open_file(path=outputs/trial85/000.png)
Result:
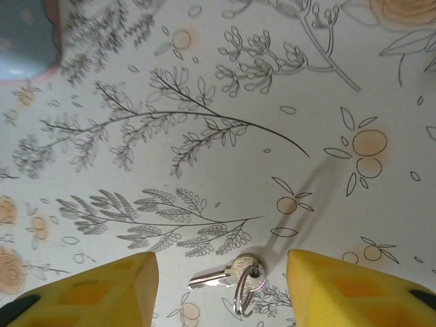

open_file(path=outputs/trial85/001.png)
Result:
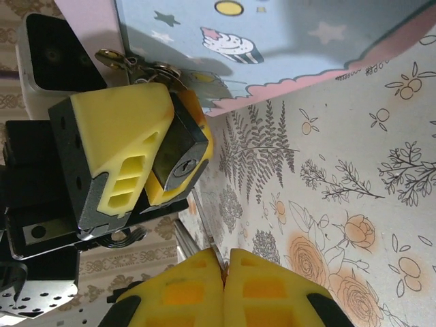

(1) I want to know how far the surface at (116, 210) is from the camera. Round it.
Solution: roughly 0.12 m
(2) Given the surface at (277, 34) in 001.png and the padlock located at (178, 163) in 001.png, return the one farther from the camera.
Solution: the padlock located at (178, 163) in 001.png
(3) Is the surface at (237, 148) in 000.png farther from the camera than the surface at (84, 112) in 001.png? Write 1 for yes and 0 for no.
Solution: 1
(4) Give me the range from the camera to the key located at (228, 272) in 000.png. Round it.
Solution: roughly 0.13 m
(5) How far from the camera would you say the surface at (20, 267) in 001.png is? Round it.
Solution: roughly 0.21 m
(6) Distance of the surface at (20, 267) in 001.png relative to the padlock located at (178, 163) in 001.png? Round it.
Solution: roughly 0.19 m
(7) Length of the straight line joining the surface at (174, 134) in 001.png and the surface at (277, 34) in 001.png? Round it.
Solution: roughly 0.05 m
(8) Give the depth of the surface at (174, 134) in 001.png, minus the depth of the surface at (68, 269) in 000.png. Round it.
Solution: -0.05 m
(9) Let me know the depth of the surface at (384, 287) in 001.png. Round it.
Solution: roughly 0.12 m
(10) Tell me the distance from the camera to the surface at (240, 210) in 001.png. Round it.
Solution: roughly 0.27 m
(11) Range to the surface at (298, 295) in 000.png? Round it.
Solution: roughly 0.08 m
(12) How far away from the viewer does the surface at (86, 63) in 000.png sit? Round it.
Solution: roughly 0.14 m
